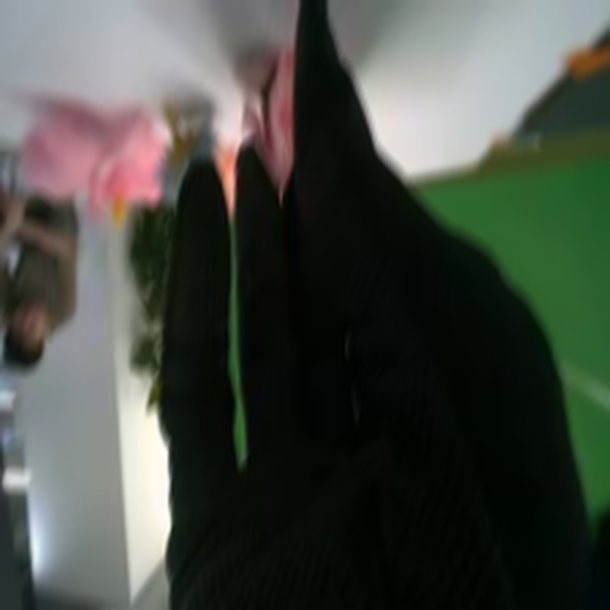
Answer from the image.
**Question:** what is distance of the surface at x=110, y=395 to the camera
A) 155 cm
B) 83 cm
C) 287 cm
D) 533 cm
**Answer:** C) 287 cm

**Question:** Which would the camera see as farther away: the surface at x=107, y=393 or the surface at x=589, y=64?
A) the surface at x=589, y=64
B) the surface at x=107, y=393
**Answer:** B) the surface at x=107, y=393

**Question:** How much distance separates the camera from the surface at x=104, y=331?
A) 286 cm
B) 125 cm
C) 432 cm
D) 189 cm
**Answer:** A) 286 cm

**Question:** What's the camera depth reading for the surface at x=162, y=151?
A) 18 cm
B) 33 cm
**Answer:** A) 18 cm

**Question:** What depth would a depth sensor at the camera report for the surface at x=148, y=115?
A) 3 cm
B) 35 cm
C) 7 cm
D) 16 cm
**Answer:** D) 16 cm

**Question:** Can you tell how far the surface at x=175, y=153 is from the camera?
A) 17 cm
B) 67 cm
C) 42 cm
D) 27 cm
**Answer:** A) 17 cm

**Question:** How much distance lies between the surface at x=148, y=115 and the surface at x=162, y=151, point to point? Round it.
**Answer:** 2 cm

